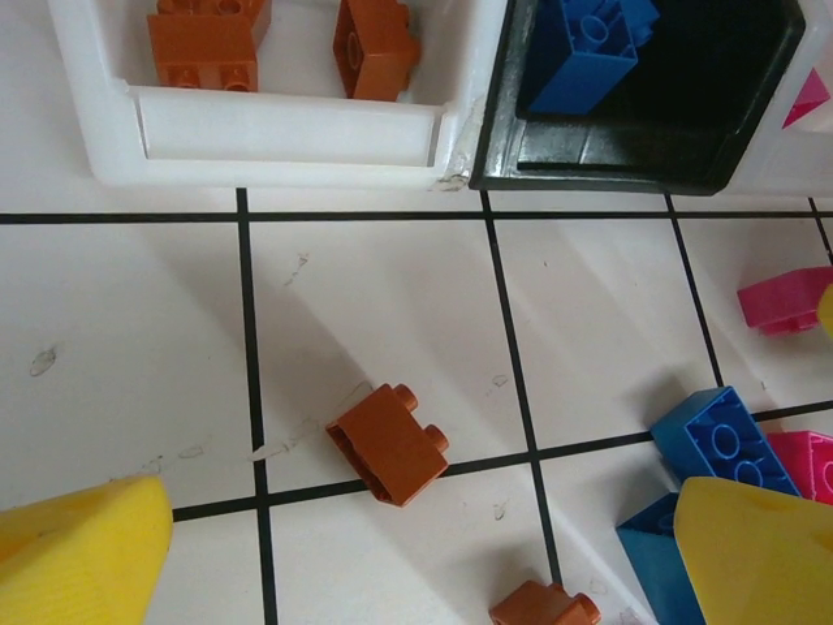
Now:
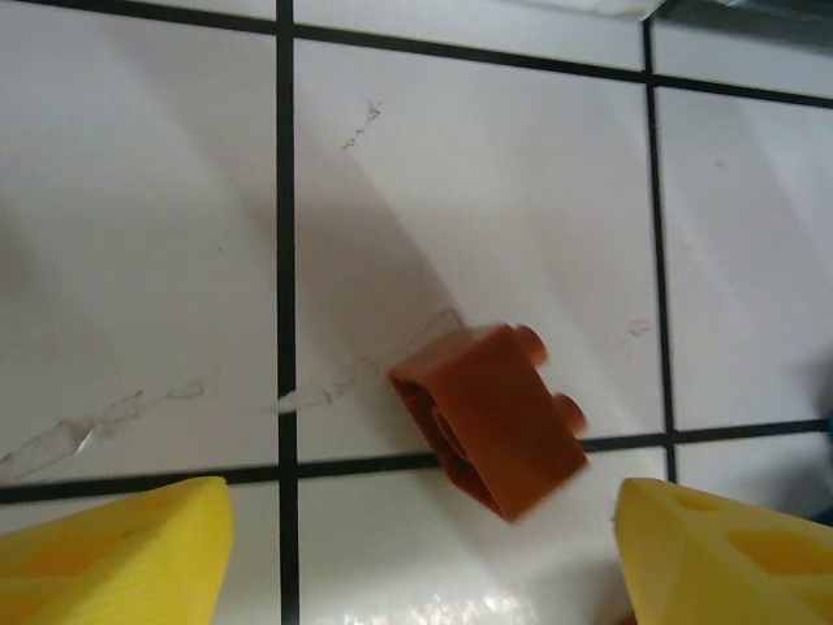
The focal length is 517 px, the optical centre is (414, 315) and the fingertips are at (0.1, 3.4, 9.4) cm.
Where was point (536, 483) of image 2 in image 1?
[415, 480]
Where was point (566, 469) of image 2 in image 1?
[434, 470]
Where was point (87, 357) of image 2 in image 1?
[126, 436]
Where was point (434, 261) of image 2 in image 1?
[351, 351]
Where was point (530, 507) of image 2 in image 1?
[412, 496]
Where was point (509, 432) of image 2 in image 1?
[394, 450]
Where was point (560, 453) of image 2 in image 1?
[429, 460]
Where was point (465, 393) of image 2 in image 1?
[364, 429]
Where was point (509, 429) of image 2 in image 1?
[394, 447]
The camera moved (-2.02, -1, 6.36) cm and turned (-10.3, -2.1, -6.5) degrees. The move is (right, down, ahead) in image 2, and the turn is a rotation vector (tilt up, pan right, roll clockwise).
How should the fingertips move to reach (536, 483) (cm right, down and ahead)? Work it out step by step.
Same point in image 1: (415, 480)
Lens distortion: small
With the camera's turn undone = (415, 480) rotated by (10.3, 2.1, 6.5) degrees = (421, 382)
Parallax in x = 421 - 536 = -115 px
Pixels from centre = 421 - 414 = 7 px
Depth = (focal length * move right - pixels from centre * move ahead) / parallax = (517 * (-2.02) - 7 * 6.36) / (-115) = (-1044.34 - 44.52) / (-115) = -1088.86 / (-115) = 9.5 cm
Right of the camera = (x - centre x) * depth / focal length = (536 - 414) * 9.5 / 517 = 2.2 cm
Down from the camera = (y - centre y) * depth / focal length = (483 - 315) * 9.5 / 517 = 3.1 cm
From the fingertips = (right, down, depth) - fingertips = (2.2, 3.1, 9.5) - (0.1, 3.4, 9.4) = (2.1, -0.3, 0.1) cm
Between the fingers? maybe
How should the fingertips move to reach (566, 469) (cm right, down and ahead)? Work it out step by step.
Same point in image 1: (434, 470)
Lens distortion: small
With the camera's turn undone = (434, 470) rotated by (10.3, 2.1, 6.5) degrees = (440, 375)
Parallax in x = 440 - 566 = -126 px
Pixels from centre = 440 - 414 = 26 px
Depth = (focal length * move right - pixels from centre * move ahead) / parallax = (517 * (-2.02) - 26 * 6.36) / (-126) = (-1044.34 - 165.36) / (-126) = -1209.7 / (-126) = 9.6 cm
Right of the camera = (x - centre x) * depth / focal length = (566 - 414) * 9.6 / 517 = 2.8 cm
Down from the camera = (y - centre y) * depth / focal length = (469 - 315) * 9.6 / 517 = 2.9 cm
From the fingertips = (right, down, depth) - fingertips = (2.8, 2.9, 9.6) - (0.1, 3.4, 9.4) = (2.7, -0.5, 0.2) cm
Between the fingers? maybe
